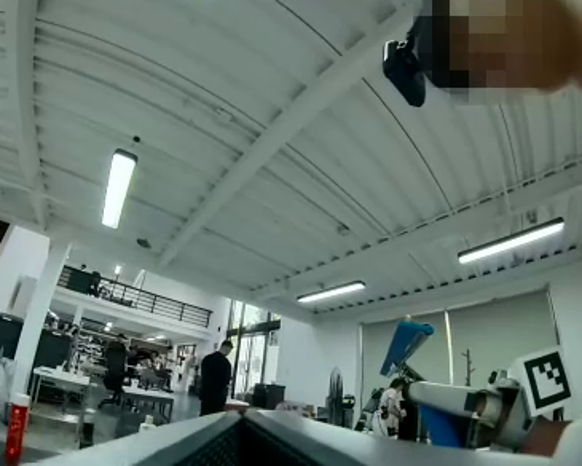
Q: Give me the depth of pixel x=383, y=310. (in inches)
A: Seen from the camera, pixel x=383, y=310 lies at a depth of 177 inches.
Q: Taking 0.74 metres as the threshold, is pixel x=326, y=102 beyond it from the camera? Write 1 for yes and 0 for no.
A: 1
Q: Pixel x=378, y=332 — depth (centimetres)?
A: In camera coordinates, pixel x=378, y=332 has a depth of 452 centimetres.
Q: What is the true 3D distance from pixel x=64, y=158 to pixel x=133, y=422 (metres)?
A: The actual distance between pixel x=64, y=158 and pixel x=133, y=422 is close to 3.43 metres.
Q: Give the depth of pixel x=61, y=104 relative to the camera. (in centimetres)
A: Seen from the camera, pixel x=61, y=104 lies at a depth of 140 centimetres.
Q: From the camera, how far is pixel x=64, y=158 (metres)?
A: Pixel x=64, y=158 appears at a camera distance of 1.85 metres.
